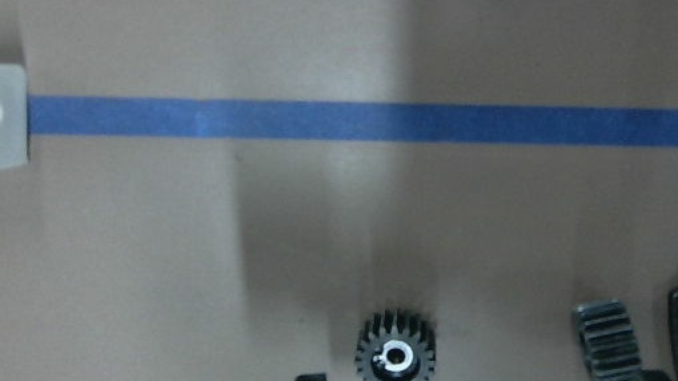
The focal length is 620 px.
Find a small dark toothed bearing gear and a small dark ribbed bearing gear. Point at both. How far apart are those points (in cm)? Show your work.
Small dark toothed bearing gear: pixel (394, 352), depth ≈ 16.7 cm
Small dark ribbed bearing gear: pixel (602, 321), depth ≈ 16.9 cm
Difference in the image plane ≈ 5.7 cm
Depth difference = 16.9 - 16.7 = 0.2 cm
Straight-line distance = sqrt(difference in the image plane^2 + depth difference^2) = sqrt(5.7^2 + 0.2^2) = 5.7 cm
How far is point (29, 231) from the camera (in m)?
0.16
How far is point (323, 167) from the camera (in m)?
0.16
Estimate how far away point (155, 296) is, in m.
0.17
